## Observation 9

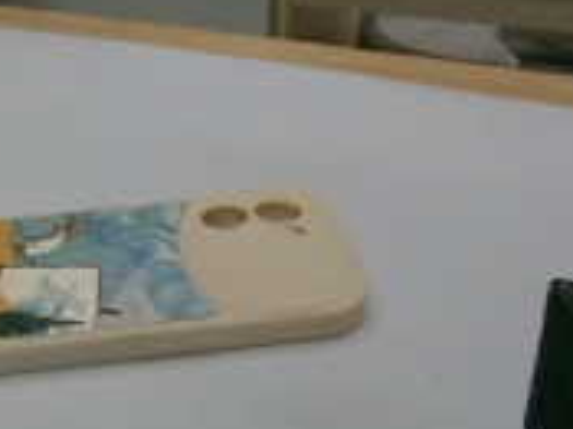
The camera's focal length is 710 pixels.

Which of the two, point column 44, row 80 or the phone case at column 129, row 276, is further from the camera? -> That's point column 44, row 80.
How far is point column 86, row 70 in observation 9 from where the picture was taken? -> Roughly 0.435 meters from the viewpoint.
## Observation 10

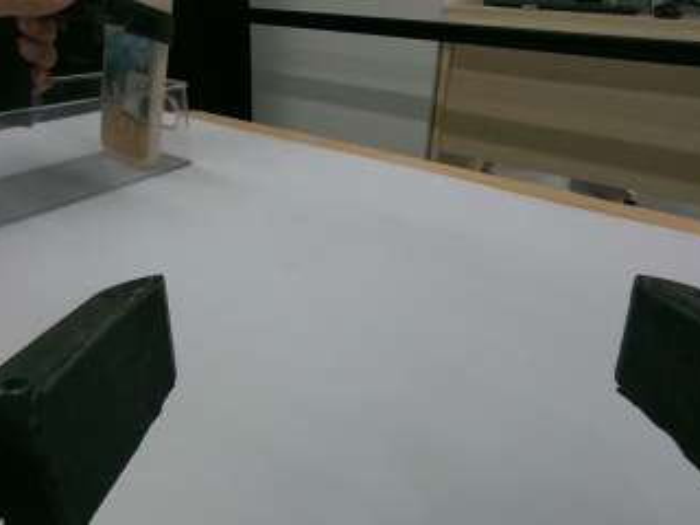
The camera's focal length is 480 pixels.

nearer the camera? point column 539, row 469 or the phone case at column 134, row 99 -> Point column 539, row 469 sits closer.
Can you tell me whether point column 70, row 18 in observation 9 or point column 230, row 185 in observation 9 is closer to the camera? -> Point column 230, row 185 in observation 9 is in front.
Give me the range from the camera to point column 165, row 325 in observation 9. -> Point column 165, row 325 in observation 9 sits about 0.220 meters away.
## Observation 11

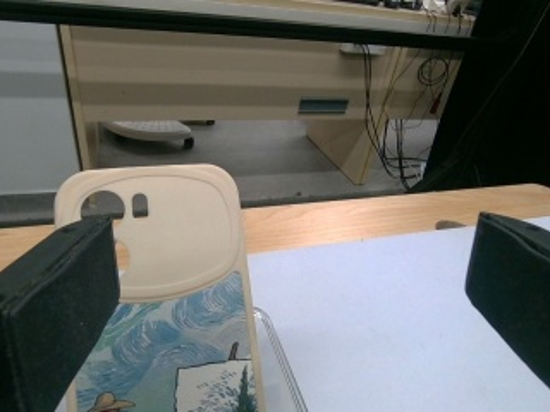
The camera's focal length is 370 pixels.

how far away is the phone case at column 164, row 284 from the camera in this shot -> Approximately 0.160 meters.
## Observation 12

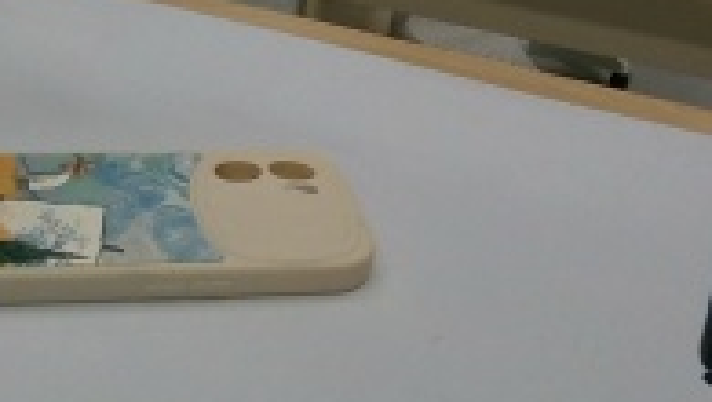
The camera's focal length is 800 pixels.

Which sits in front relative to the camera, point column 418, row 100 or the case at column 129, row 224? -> I'd say the case at column 129, row 224.
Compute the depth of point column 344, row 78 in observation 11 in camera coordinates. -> 1.445 meters from the camera.
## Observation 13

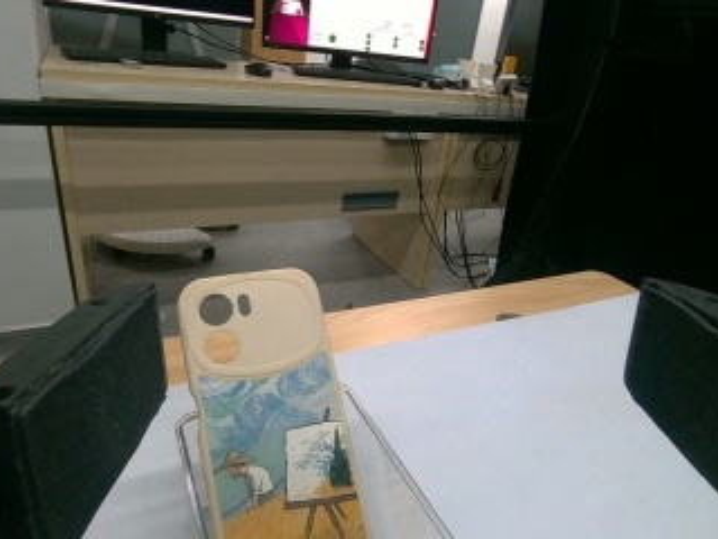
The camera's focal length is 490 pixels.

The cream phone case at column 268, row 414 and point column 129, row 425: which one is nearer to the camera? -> Point column 129, row 425 is nearer.
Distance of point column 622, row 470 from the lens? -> Estimated at 0.358 meters.
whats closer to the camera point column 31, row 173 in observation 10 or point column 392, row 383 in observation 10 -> That's point column 392, row 383 in observation 10.
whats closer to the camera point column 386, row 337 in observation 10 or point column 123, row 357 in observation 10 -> Going with point column 123, row 357 in observation 10.
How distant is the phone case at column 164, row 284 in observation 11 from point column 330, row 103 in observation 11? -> Approximately 1.432 meters.
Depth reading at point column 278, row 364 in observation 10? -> 0.220 meters from the camera.
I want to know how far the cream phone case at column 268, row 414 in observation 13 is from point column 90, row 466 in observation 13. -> ~0.197 meters
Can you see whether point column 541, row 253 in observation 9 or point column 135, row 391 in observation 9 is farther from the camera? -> Probably point column 541, row 253 in observation 9.
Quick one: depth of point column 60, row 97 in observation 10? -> Roughly 0.409 meters from the viewpoint.
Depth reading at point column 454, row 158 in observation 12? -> Estimated at 0.355 meters.
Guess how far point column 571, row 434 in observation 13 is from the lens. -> Roughly 0.385 meters.
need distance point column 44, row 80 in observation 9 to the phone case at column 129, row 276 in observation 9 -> Just about 0.229 meters.
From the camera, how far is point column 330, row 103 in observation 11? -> Point column 330, row 103 in observation 11 sits about 1.497 meters away.
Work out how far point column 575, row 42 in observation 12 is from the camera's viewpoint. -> I'd estimate 1.478 meters.
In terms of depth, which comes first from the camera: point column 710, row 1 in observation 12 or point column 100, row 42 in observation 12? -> That would be point column 100, row 42 in observation 12.
